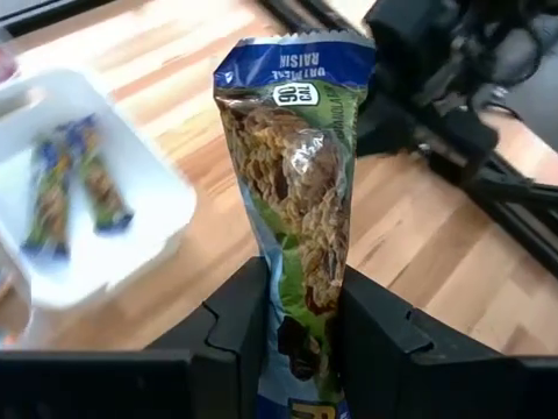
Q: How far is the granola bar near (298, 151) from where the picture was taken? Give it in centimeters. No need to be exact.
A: 8cm
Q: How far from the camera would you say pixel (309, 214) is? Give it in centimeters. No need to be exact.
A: 8cm
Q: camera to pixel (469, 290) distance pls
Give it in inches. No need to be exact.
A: 18in
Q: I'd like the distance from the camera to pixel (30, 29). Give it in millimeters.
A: 453mm
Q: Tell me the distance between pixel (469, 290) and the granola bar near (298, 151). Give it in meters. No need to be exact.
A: 0.45m
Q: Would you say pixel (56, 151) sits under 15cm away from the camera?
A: Nope
